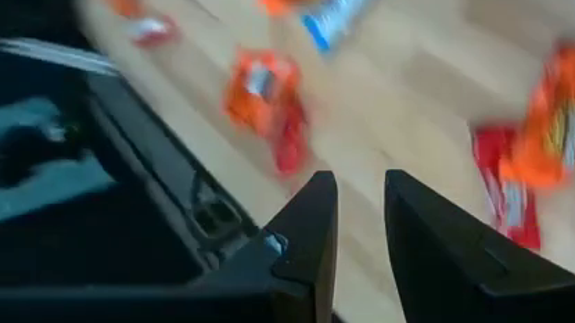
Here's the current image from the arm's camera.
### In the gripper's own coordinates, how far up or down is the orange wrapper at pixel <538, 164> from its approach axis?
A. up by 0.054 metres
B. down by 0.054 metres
B

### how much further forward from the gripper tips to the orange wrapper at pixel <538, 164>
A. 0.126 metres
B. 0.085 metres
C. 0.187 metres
A

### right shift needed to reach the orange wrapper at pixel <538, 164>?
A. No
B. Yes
B

